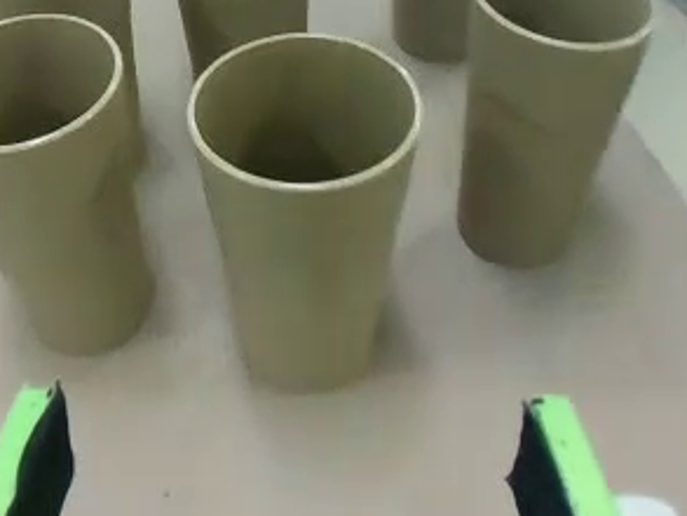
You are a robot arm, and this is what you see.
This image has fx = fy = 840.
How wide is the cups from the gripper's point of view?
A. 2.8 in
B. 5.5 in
A.

